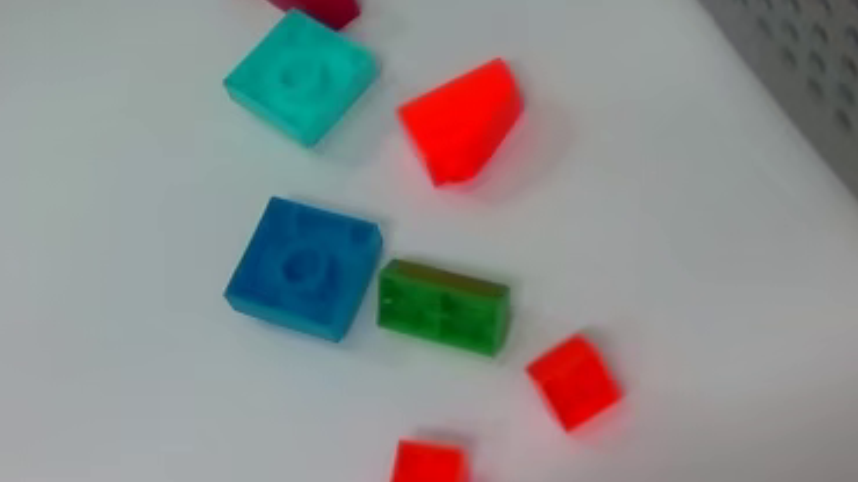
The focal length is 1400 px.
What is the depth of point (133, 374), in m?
0.370
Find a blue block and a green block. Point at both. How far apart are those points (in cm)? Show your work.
Blue block: pixel (302, 276), depth ≈ 36.1 cm
Green block: pixel (432, 304), depth ≈ 34.8 cm
Difference in the image plane ≈ 3.3 cm
Depth difference = 36.1 - 34.8 = 1.3 cm
Straight-line distance = √(difference in the image plane² + depth difference²) = √(3.3² + 1.3²) = 3.5 cm
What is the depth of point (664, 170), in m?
0.361
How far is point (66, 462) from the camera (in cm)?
36.1
